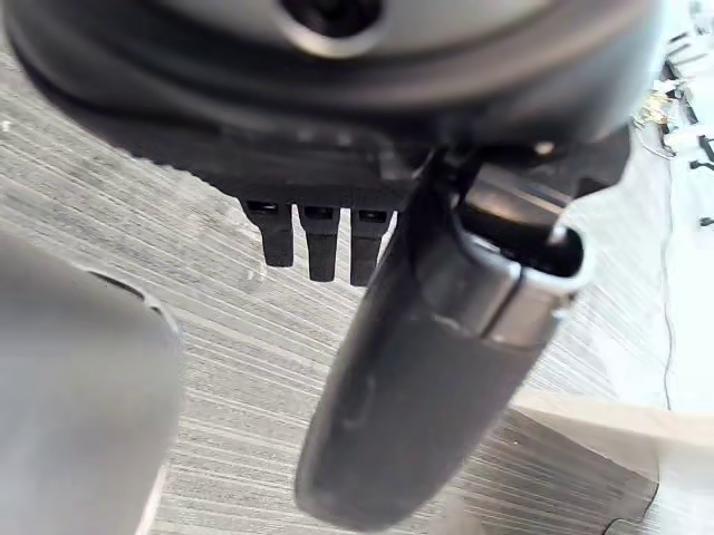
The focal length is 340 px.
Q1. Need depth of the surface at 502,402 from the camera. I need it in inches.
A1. 2.5 inches

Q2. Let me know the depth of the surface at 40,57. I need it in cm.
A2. 4.7 centimetres

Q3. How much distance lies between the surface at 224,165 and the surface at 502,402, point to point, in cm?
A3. 6.7 centimetres

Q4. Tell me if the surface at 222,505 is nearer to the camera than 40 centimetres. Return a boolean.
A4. False

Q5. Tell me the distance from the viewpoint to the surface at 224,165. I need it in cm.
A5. 6.1 centimetres

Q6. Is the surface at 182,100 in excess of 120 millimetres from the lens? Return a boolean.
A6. False

